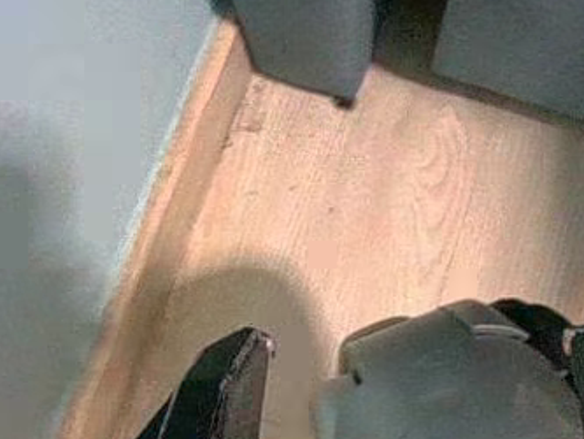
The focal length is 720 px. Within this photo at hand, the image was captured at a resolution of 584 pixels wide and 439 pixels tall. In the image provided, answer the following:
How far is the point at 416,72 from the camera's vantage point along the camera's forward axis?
0.57 meters

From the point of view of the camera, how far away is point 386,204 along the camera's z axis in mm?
550

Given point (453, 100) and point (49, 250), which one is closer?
point (49, 250)

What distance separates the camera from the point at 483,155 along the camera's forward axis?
0.55 metres

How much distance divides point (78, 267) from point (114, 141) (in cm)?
7.8

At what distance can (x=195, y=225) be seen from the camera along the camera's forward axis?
558 millimetres

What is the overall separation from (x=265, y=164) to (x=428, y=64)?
0.15 meters

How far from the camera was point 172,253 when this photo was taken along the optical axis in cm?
54.2

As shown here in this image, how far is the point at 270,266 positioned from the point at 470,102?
205mm

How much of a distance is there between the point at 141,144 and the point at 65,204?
0.270 ft

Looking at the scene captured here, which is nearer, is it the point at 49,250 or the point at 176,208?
the point at 49,250

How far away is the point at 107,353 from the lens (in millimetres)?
501

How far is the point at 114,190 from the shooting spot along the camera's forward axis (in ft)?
1.49

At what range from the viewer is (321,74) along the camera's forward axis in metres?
0.54

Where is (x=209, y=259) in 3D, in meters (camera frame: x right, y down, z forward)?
(-0.061, 0.030, 0.551)

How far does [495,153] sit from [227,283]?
23.1cm

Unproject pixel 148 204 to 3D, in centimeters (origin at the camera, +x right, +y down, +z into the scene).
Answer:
(-9.9, -1.0, 51.0)

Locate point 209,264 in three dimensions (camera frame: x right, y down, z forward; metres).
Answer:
(-0.061, 0.034, 0.550)

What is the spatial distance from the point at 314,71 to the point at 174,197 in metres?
0.14

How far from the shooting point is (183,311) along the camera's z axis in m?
0.54

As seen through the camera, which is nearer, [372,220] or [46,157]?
[46,157]
